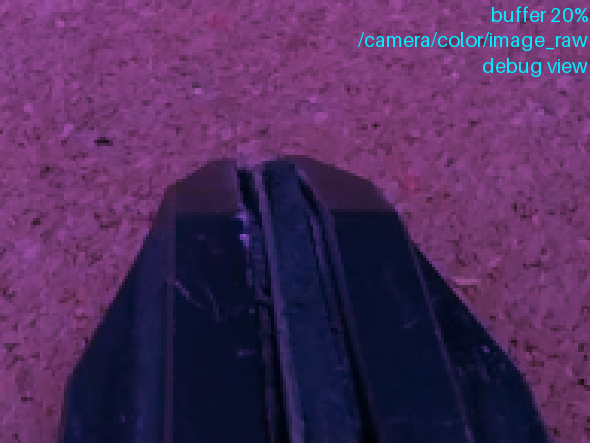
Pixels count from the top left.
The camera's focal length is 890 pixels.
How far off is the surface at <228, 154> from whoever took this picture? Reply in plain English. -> Relative to the camera, the surface at <228, 154> sits at a depth of 4.8 inches.
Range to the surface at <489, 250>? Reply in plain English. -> The z-distance from the camera to the surface at <489, 250> is 4.4 inches.
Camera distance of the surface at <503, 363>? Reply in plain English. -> The surface at <503, 363> lies at roughly 2.8 inches from the camera.
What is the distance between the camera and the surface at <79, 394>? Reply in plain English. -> Along the camera's viewing axis, the surface at <79, 394> is 2.7 inches out.
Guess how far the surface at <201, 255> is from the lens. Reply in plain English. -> From where the picture was taken, the surface at <201, 255> is about 3.0 inches away.
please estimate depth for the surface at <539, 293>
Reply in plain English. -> Measured from the camera, the surface at <539, 293> is 4.3 inches away.
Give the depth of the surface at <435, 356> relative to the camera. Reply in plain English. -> From where the picture was taken, the surface at <435, 356> is about 2.7 inches away.
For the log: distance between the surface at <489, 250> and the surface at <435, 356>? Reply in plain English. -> The vector from the surface at <489, 250> to the surface at <435, 356> has a length of 1.8 inches.
